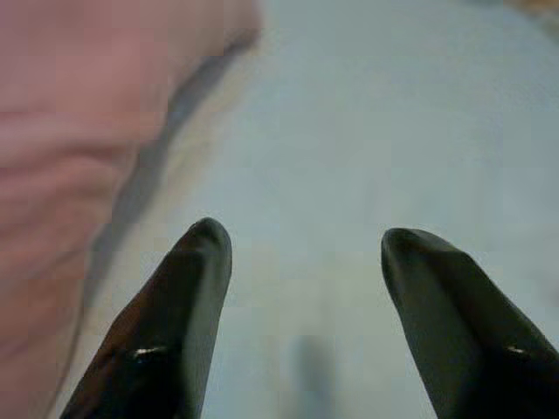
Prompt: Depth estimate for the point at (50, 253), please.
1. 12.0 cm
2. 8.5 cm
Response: 1.

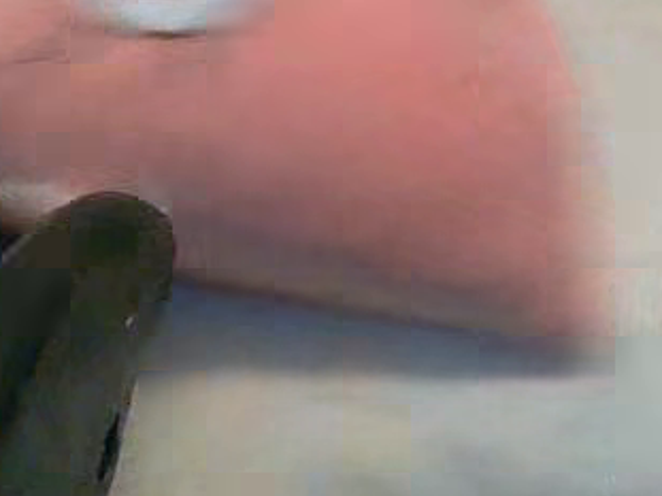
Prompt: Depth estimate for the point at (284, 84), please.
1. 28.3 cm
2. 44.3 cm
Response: 1.

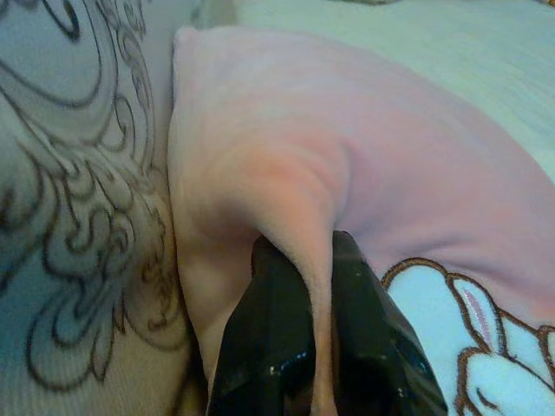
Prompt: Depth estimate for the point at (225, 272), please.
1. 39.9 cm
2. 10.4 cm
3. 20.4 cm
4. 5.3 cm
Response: 2.

